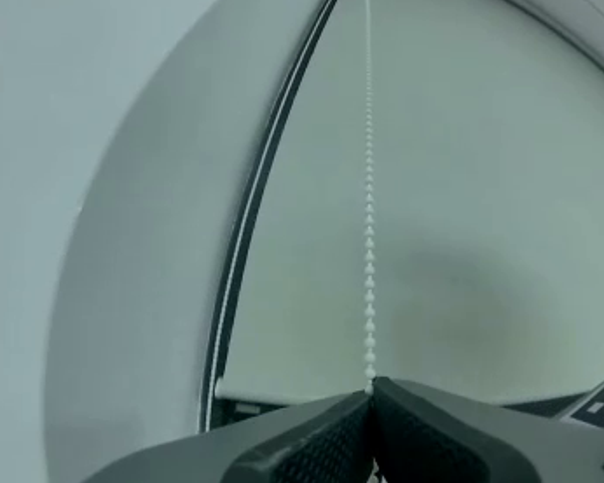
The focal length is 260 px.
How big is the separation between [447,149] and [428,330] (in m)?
0.285

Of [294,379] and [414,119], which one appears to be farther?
[414,119]

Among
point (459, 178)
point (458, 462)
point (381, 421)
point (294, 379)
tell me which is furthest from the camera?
point (459, 178)

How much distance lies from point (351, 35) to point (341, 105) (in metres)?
0.204

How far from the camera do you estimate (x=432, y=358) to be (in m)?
0.263

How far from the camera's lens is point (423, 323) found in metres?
0.281

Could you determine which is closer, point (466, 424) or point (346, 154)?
point (466, 424)

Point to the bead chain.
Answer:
(367, 168)

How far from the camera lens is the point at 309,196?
33.3 cm

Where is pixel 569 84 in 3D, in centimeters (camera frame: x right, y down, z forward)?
(77.9, -52.1, 48.1)

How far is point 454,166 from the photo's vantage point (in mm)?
355

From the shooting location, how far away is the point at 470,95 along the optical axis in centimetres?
41.0

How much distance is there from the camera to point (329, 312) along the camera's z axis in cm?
28.4

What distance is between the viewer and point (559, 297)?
285 millimetres

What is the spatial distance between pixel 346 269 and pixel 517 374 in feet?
0.907

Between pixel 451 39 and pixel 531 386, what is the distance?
28.61 inches

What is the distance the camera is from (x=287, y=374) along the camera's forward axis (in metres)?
0.263

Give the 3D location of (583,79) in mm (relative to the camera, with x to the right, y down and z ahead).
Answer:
(928, -614, 509)
